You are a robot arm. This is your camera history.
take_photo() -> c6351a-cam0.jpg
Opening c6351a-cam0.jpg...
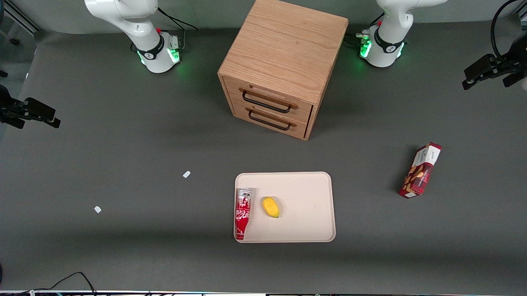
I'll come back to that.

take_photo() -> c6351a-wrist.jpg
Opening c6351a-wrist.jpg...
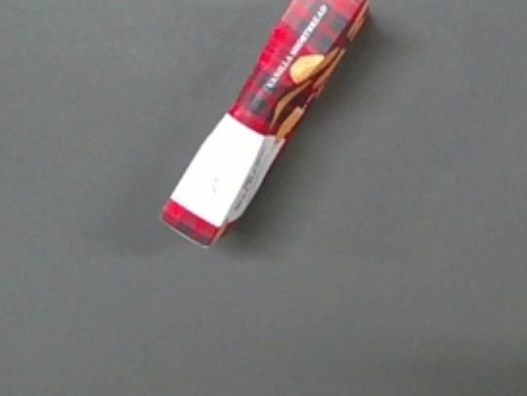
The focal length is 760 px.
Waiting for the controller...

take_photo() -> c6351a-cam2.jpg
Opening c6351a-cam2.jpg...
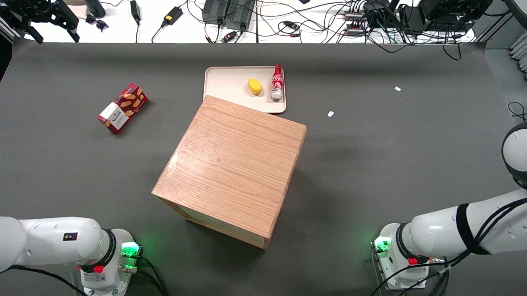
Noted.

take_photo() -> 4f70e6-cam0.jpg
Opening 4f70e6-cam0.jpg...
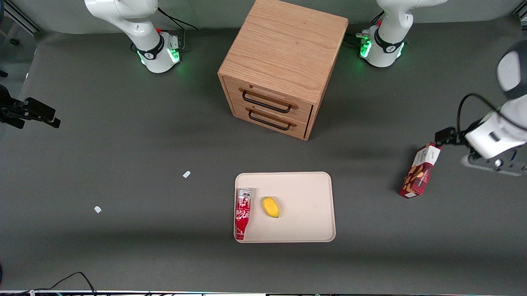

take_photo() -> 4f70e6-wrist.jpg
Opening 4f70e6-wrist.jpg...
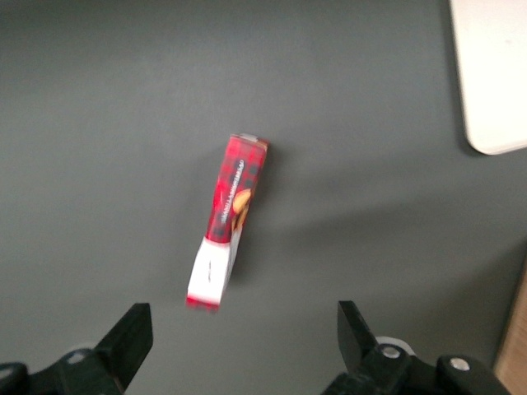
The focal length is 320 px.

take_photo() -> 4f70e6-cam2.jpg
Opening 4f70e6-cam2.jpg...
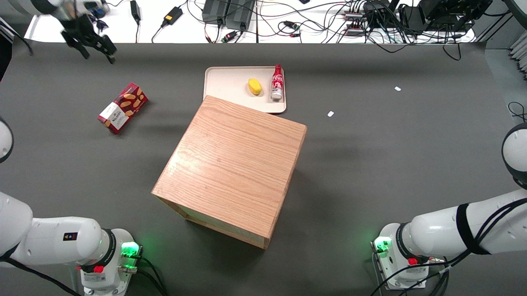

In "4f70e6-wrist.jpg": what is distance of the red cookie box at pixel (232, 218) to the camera 13.5 in
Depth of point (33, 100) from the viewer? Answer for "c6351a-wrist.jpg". 25.0 in
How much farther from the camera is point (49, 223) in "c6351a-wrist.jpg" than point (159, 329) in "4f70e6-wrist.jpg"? 6.1 in
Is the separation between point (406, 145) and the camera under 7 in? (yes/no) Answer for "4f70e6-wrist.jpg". no
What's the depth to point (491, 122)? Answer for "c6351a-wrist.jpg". 23.6 in
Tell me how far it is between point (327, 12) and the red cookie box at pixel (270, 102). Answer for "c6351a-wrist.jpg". 2.7 in
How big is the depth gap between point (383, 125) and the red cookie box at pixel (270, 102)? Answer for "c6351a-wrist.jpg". 3.8 in
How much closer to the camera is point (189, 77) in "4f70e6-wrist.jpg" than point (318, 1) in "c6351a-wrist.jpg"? 3.6 in
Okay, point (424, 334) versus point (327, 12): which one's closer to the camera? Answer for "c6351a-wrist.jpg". point (327, 12)
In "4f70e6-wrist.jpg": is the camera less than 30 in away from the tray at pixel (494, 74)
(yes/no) yes
